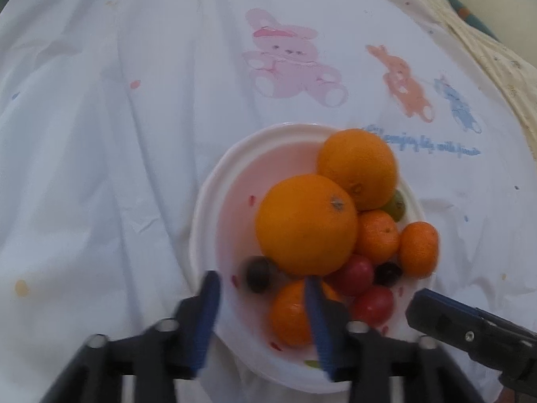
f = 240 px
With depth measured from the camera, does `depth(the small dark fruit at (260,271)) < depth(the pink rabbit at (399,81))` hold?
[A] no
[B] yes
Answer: [B]
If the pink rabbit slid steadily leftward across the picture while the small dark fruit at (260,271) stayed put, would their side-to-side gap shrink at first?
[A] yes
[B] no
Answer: [A]
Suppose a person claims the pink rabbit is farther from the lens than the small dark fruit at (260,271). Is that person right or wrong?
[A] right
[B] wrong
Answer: [A]
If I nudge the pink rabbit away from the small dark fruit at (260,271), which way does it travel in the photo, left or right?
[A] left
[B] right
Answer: [B]
